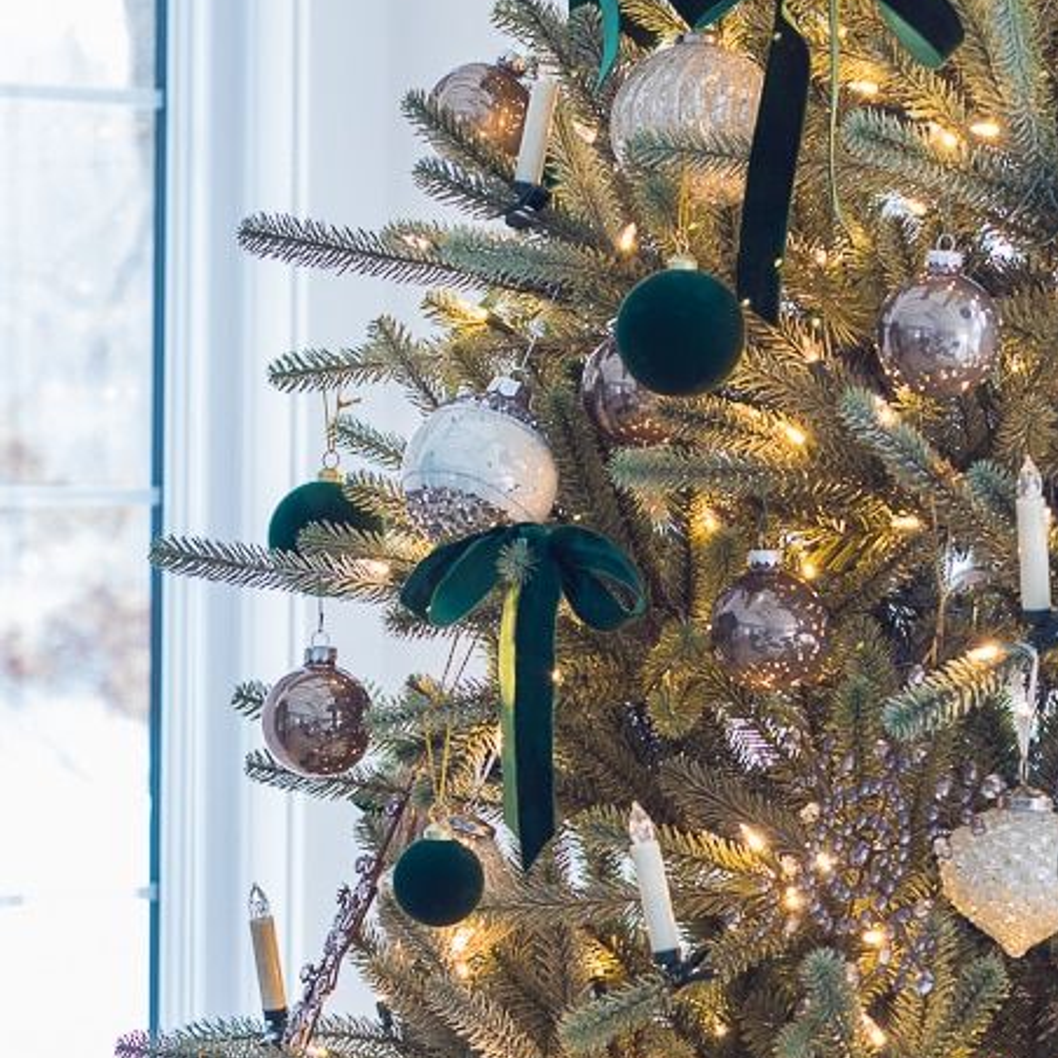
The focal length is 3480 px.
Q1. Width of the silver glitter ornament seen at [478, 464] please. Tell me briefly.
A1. The silver glitter ornament seen at [478, 464]: about 0.09m.

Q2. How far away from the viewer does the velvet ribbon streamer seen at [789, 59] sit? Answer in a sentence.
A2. It's about 1.81m away.

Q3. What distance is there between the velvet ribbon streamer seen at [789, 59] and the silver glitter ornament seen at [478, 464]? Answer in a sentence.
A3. I get 0.31m.

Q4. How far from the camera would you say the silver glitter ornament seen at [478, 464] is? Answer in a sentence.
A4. The silver glitter ornament seen at [478, 464] sits about 1.98m away.

